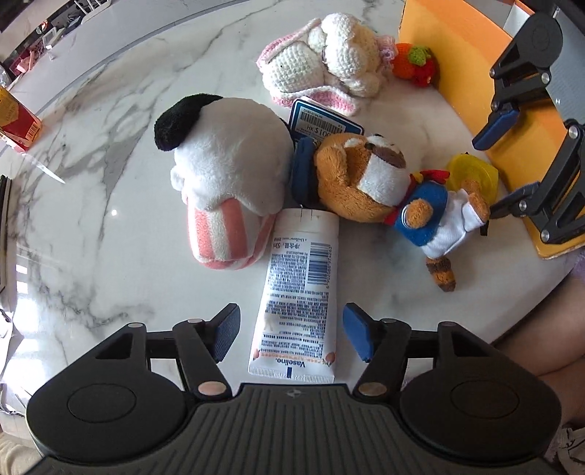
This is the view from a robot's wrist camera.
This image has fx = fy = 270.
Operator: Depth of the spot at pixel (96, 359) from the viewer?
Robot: The spot at pixel (96, 359) has a depth from the camera of 6.1 centimetres.
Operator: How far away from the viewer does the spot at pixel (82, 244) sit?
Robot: The camera is separated from the spot at pixel (82, 244) by 20.2 centimetres.
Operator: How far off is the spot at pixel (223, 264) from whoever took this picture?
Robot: The depth of the spot at pixel (223, 264) is 15.2 centimetres.
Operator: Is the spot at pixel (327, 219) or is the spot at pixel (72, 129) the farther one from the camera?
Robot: Comparing the spot at pixel (72, 129) and the spot at pixel (327, 219), the more distant object is the spot at pixel (72, 129).
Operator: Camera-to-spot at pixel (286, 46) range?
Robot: The camera's distance to the spot at pixel (286, 46) comes out to 18.1 centimetres.
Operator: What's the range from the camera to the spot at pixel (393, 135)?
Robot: In this image, the depth of the spot at pixel (393, 135) is roughly 20.3 centimetres.
